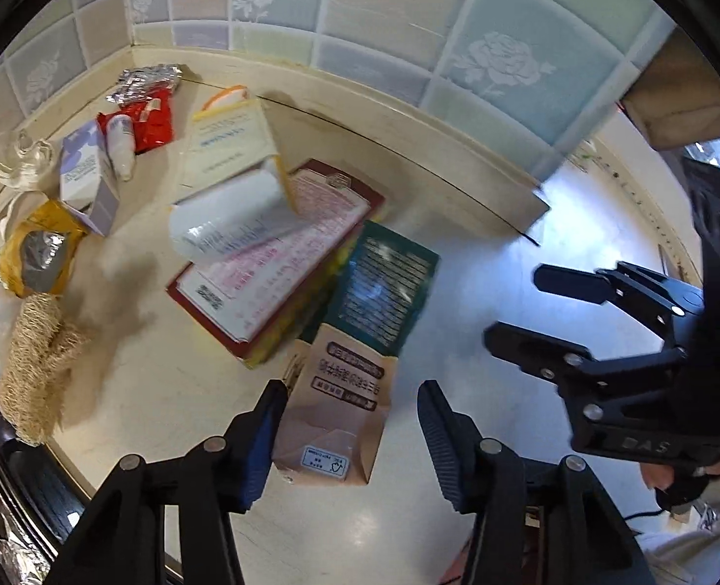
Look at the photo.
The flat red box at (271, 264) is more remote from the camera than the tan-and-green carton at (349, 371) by 3.3cm.
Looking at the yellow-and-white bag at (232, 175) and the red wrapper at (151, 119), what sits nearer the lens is the yellow-and-white bag.
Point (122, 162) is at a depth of 16.3cm.
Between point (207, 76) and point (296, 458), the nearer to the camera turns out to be point (296, 458).
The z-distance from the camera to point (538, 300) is 20.5cm.
